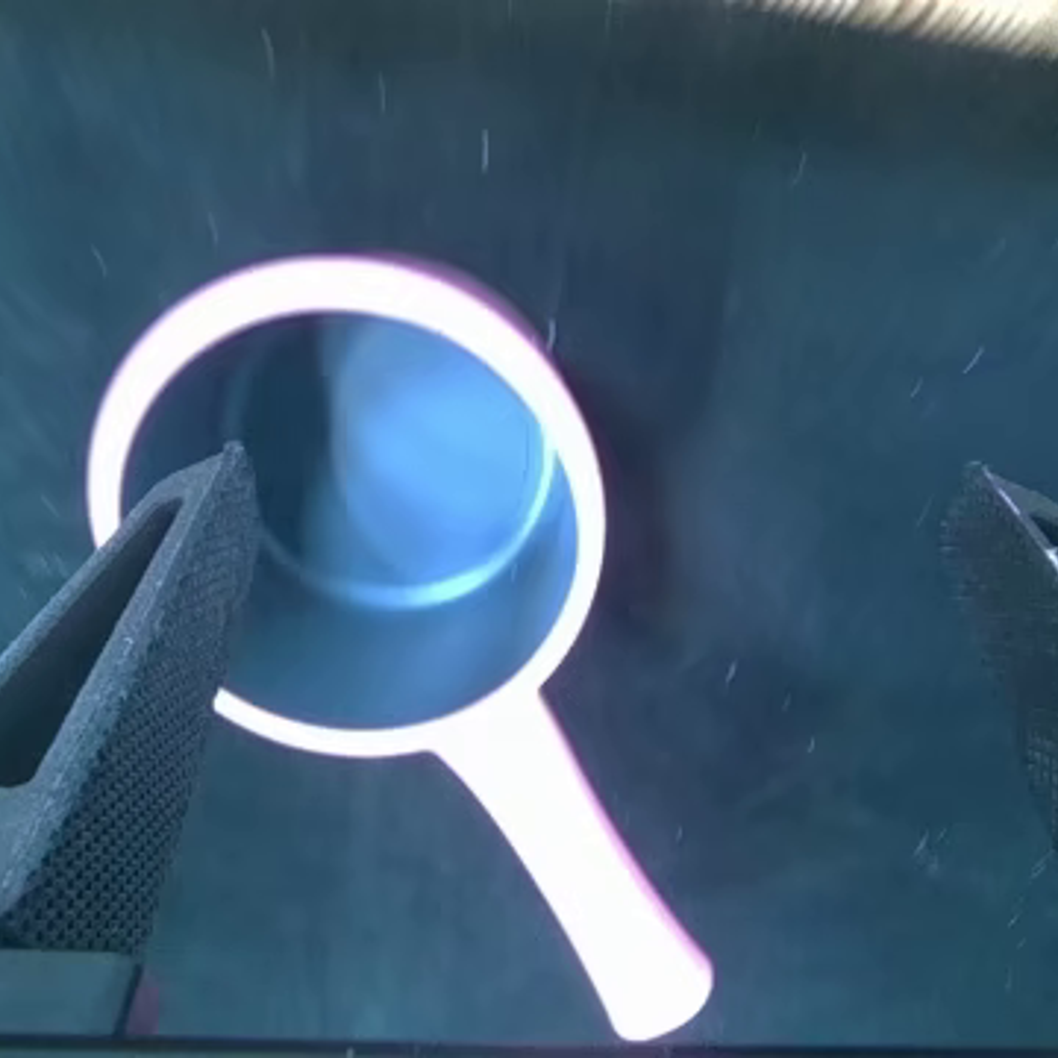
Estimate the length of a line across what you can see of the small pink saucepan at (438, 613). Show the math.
Physical size ≈ 15.6 cm
Edge pixels: (208, 285), (708, 997)
Apparent size = √((708 - 208)² + (997 - 285)²) = 870 px
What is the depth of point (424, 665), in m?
0.20
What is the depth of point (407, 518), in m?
0.22
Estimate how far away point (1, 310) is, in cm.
20.4
